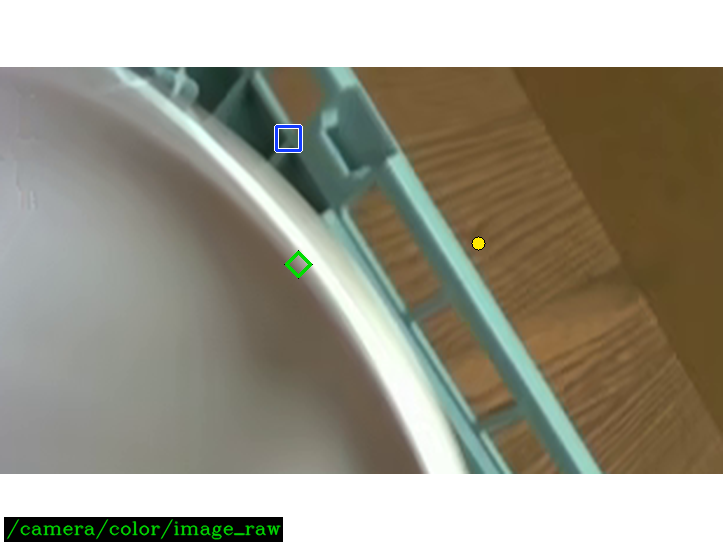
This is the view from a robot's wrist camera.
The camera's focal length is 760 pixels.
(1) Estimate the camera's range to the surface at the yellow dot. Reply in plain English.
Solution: From the lens, the surface at the yellow dot is about 42.6 centimetres away.
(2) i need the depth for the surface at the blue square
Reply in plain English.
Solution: The depth of the surface at the blue square is 30.9 centimetres.
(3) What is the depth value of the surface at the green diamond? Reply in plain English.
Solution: Seen from the camera, the surface at the green diamond lies at a depth of 12.6 centimetres.
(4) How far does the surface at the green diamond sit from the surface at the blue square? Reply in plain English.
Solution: The segment joining the surface at the blue square and the surface at the green diamond has a length of 19.0 centimetres.
